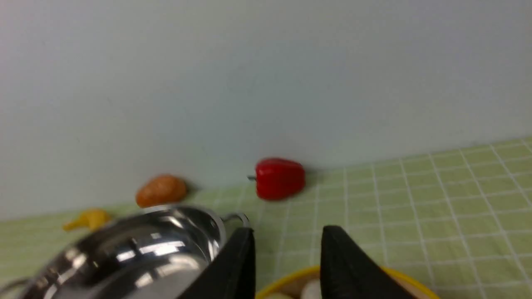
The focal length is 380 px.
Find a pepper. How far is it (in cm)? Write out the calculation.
Position in the image: (279, 172)
Edges: (255, 179), (304, 179)
Apparent size = 304 - 255 = 49 px
Physical size ≈ 8.8 cm
Depth = focal length × physical size / apparent size = 380 × 8.8 / 49 = 68.2 cm
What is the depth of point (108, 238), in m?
0.59
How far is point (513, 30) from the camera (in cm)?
53.7
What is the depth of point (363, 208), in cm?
58.4
